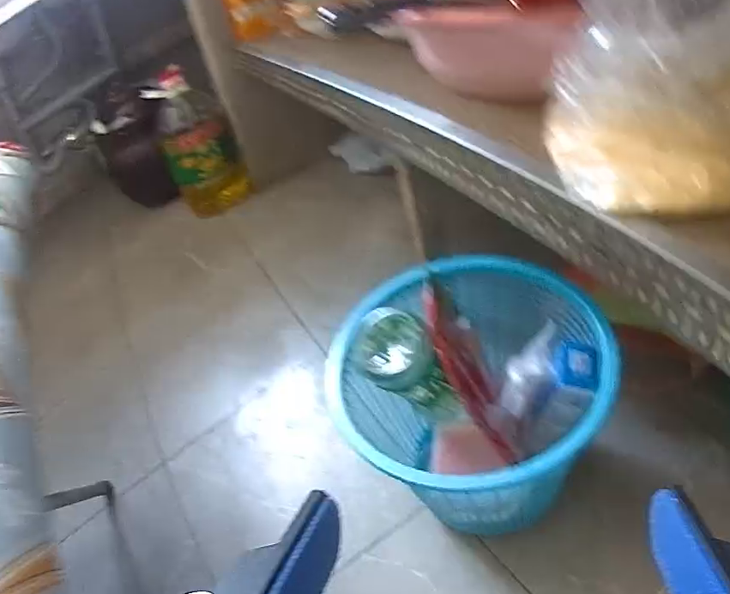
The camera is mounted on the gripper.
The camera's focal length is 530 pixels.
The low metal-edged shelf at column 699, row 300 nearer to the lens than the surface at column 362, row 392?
Yes.

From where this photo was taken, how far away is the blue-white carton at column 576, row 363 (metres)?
0.418 m.

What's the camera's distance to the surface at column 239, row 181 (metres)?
1.171 m.

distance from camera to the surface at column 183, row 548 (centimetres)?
60.5 cm.

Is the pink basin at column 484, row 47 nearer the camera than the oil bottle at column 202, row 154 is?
Yes.

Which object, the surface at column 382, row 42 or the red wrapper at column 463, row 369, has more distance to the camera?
The surface at column 382, row 42.

